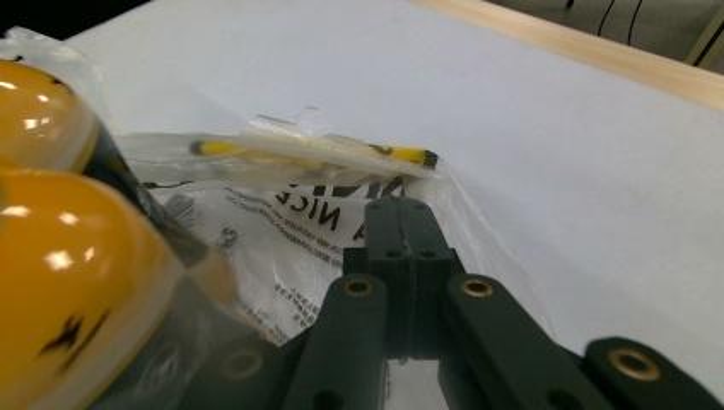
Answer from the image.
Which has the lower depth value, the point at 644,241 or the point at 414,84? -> the point at 644,241
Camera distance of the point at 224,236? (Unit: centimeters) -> ~21.8 centimeters
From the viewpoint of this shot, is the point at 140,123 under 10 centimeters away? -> no
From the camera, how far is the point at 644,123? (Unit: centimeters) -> ~23.0 centimeters
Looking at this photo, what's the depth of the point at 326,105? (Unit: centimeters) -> ~28.2 centimeters
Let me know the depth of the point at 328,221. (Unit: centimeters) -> ~21.4 centimeters
